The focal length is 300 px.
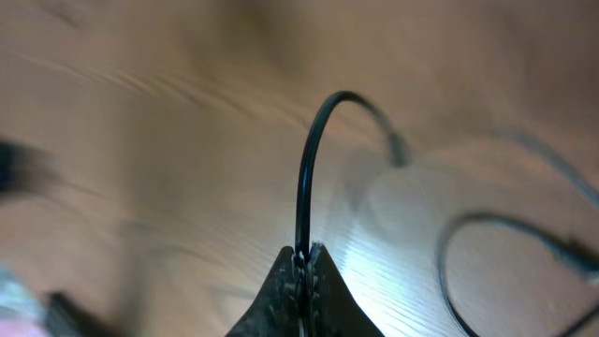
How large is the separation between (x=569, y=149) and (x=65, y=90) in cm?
74.4

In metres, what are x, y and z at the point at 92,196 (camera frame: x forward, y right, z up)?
(0.515, -0.350, -0.050)

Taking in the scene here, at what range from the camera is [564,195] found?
215 millimetres

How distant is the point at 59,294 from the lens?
55.6 cm

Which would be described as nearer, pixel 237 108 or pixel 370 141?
pixel 370 141

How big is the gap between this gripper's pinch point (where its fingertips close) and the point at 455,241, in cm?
20.3

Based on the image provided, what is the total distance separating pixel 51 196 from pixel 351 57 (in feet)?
2.06

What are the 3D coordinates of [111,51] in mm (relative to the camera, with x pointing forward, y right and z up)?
(504, -309, 194)

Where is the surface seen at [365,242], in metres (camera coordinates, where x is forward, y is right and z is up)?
(0.284, 0.064, -0.071)

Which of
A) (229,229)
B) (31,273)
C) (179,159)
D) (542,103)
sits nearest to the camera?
(542,103)

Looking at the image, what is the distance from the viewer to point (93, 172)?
1.695ft

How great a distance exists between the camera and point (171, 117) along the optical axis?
0.42 meters

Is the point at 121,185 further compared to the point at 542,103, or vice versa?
the point at 121,185

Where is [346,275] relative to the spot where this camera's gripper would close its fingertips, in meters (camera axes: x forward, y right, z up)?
(0.197, 0.048, -0.070)

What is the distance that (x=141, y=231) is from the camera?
1.465ft

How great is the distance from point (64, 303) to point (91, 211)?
0.17 meters

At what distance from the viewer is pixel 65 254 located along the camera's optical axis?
0.55 metres

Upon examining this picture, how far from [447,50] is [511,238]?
16.0cm

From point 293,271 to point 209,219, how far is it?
32.0cm

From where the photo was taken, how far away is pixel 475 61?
24.5 cm

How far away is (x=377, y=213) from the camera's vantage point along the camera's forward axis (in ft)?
0.92

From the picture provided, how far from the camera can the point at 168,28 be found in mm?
435

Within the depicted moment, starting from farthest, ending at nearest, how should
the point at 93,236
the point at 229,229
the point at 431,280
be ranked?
the point at 93,236 > the point at 229,229 > the point at 431,280

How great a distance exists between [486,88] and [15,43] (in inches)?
35.99

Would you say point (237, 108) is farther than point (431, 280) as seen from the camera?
Yes

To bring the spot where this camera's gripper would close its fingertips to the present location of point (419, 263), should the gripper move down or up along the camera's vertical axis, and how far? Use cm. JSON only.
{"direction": "down", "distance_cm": 4.8}

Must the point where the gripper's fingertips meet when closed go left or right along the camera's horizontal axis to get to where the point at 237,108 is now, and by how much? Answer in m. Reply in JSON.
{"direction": "left", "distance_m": 0.071}
